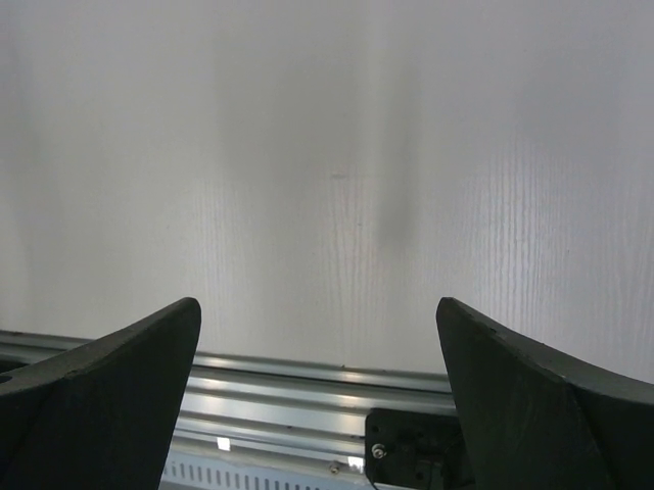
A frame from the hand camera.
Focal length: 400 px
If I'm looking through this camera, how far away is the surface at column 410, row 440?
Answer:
Close to 35.8 cm.
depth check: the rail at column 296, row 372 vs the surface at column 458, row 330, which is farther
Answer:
The rail at column 296, row 372 lies farther out.
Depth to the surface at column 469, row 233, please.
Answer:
I'd say 32.3 cm.
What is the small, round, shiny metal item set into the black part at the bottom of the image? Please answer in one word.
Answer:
Screw
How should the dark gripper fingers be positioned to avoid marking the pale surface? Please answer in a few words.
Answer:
Keep them clear of the surface.
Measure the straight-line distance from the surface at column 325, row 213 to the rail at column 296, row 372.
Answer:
That's roughly 15.4 cm.
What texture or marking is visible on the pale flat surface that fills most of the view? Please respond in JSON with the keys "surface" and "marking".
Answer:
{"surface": "pale flat surface", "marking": "faint, roughly parallel grain-like lines"}
